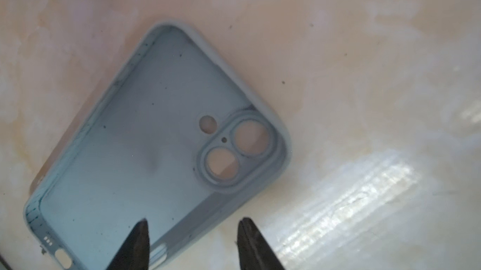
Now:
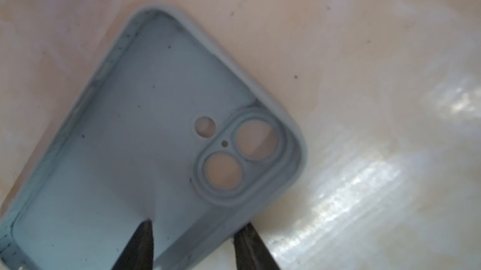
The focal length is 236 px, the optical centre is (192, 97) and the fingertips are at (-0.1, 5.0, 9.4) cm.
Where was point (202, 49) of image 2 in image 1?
[207, 59]
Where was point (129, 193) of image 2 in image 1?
[141, 178]
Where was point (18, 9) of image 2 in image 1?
[52, 17]
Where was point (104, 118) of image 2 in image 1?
[123, 113]
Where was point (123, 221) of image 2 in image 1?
[135, 201]
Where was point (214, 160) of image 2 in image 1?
[214, 154]
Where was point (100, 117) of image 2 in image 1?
[120, 112]
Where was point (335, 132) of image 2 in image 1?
[317, 131]
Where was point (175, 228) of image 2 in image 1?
[178, 210]
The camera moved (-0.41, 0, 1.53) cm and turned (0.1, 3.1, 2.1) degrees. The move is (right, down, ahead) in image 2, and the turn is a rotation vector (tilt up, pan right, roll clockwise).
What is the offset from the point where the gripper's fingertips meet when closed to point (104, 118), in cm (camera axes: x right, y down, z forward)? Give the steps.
Same point in image 1: (123, 113)
Lens distortion: small
Corrected for the turn = (123, 113) rotated by (-0.1, -3.1, -2.1) degrees = (110, 116)
Disparity in x = 110 − 104 = 6 px, too small to triangulate
Estimated depth ≈ 10.0 cm
Right of the camera = (x − centre x) × depth ÷ focal length = (104 − 192) × 10.0 ÷ 236 = -3.7 cm
Down from the camera = (y − centre y) × depth ÷ focal length = (118 − 97) × 10.0 ÷ 236 = 0.9 cm
From the fingertips = (right, down, depth) − fingertips = (-3.7, 0.9, 10.0) − (-0.1, 5.0, 9.4) = (-3.6, -4.1, 0.6) cm
Between the fingers? no
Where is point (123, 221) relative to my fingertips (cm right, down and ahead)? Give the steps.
Same point in image 1: (135, 201)
Lens distortion: small
Corrected for the turn = (135, 201) rotated by (-0.1, -3.1, -2.1) degrees = (125, 205)
Disparity in y = 205 − 221 = -16 px
Pixels from centre = 205 − 97 = 108 px
Depth = (focal length × move down − pixels from centre × move ahead) ÷ disparity = (236 × 0 − 108 × 1.53) ÷ (-16) = (0 − 165.24) ÷ (-16) = -165.24 ÷ (-16) = 10.3 cm
Right of the camera ≈ -3.0 cm
Down from the camera ≈ 5.1 cm
From the fingertips = (right, down, depth) − fingertips = (-3.0, 5.1, 10.3) − (-0.1, 5.0, 9.4) = (-2.9, 0.1, 0.9) cm
Between the fingers? maybe
